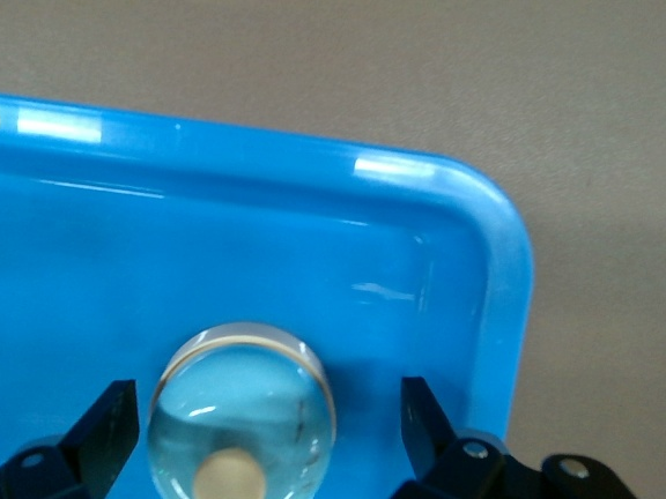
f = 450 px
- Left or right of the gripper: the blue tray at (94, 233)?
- Left.
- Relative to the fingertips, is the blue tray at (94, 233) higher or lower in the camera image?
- Higher.
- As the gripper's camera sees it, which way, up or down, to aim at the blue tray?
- Up.
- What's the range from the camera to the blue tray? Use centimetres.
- 15.5 centimetres.
